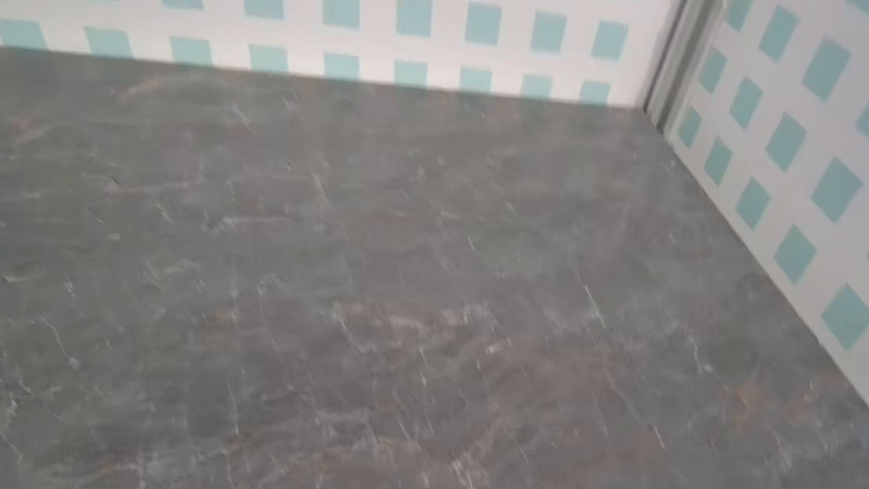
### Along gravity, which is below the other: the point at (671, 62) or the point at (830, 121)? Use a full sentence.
The one that's lower is the point at (671, 62).

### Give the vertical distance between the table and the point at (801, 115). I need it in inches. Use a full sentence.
Relative to the table, the height of the point at (801, 115) is 2.3 inches.

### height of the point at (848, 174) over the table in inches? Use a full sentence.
Relative to the table, the height of the point at (848, 174) is 2.0 inches.

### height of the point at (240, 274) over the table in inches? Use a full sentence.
The point at (240, 274) is 0.0 inches above the table.

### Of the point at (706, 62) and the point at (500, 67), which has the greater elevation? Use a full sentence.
The one that's higher is the point at (706, 62).

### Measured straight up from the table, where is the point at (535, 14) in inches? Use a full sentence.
Relative to the table, the height of the point at (535, 14) is 1.9 inches.

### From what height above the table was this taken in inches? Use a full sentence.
The camera is 7.4 inches above the table.

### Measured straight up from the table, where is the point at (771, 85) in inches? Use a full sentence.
Measured up from the table, the point at (771, 85) is at 2.4 inches.

